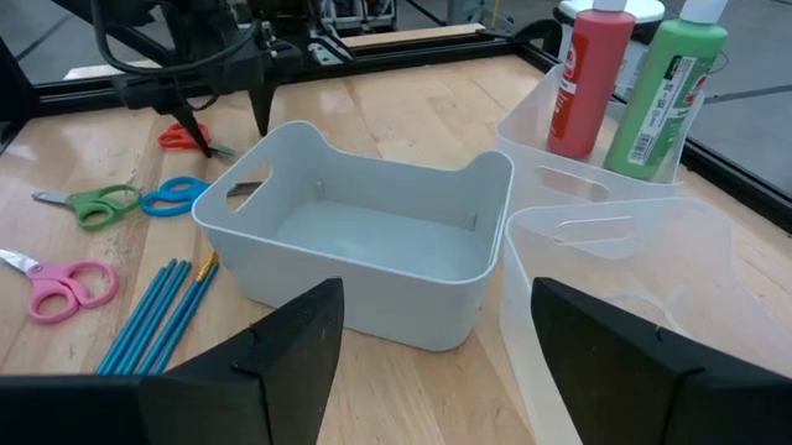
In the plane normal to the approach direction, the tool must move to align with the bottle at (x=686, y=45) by 9 in right and 3 in up.
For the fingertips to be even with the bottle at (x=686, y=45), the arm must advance 10 in.
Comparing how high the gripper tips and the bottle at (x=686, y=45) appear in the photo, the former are lower.
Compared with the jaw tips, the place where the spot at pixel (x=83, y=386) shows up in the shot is lower.
